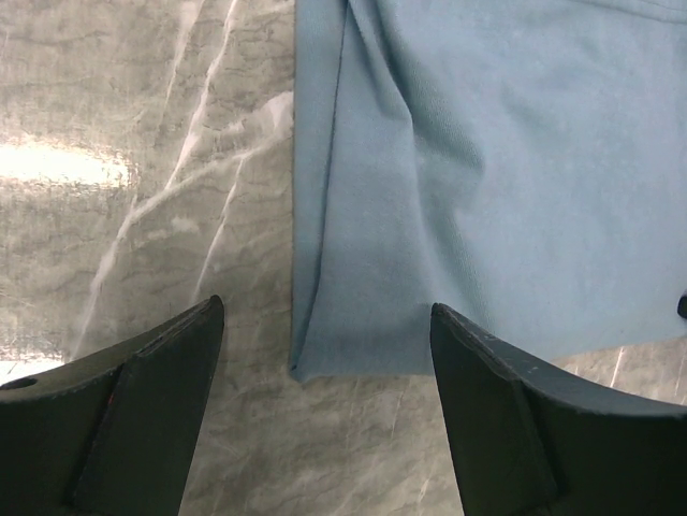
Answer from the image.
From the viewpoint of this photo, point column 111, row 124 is 13.6 cm away.
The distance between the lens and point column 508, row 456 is 7.9 cm.
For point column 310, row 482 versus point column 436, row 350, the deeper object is point column 310, row 482.
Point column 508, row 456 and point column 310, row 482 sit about 11.7 cm from each other.
